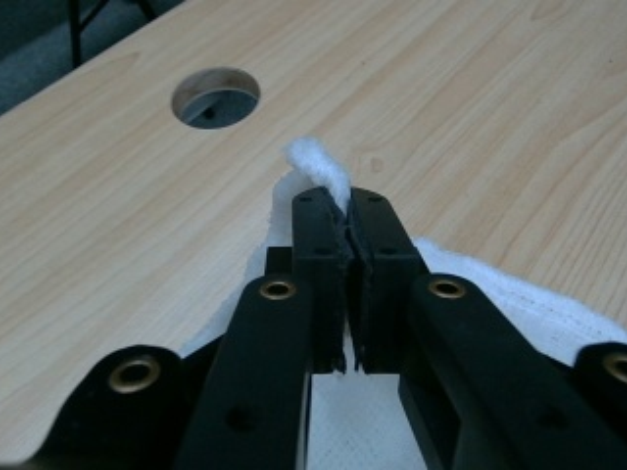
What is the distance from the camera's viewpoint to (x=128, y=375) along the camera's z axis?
0.063 m

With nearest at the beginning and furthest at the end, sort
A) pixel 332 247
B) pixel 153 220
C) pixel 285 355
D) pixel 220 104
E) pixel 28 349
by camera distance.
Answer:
pixel 285 355 < pixel 332 247 < pixel 28 349 < pixel 153 220 < pixel 220 104

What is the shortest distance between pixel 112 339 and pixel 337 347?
0.386 ft

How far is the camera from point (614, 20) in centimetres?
26.6

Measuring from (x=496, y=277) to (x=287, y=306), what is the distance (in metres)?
0.129

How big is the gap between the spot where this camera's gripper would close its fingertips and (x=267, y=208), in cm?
9.2

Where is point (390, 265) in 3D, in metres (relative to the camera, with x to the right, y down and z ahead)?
(0.014, 0.006, 0.080)

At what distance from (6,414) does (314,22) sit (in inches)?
10.19

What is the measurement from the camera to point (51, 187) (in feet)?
0.677

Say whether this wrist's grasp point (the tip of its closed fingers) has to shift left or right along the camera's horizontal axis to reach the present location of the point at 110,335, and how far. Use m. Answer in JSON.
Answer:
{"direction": "left", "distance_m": 0.089}

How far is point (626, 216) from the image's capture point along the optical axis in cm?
19.2

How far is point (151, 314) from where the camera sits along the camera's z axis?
0.171 meters

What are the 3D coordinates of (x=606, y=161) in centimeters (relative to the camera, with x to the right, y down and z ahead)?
(14.3, -3.6, 20.8)

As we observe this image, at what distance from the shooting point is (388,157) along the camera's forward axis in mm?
212

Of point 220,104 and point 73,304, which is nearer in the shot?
point 73,304

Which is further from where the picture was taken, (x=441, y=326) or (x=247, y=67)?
(x=247, y=67)

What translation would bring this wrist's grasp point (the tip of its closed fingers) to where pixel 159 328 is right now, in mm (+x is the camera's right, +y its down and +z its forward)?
(-70, 35, 57)

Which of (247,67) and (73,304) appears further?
(247,67)

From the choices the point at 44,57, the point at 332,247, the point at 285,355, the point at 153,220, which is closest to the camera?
the point at 285,355

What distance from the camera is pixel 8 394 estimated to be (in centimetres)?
15.6

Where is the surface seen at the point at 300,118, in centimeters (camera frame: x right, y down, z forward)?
(-0.7, -6.2, 22.7)

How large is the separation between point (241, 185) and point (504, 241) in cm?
12.2

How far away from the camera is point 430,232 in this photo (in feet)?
0.622

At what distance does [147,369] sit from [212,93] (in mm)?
218

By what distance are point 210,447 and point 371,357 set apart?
0.045 metres

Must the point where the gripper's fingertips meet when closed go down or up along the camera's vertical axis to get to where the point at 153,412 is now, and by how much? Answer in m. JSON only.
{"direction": "down", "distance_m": 0.021}

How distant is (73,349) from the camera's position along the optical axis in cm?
16.4
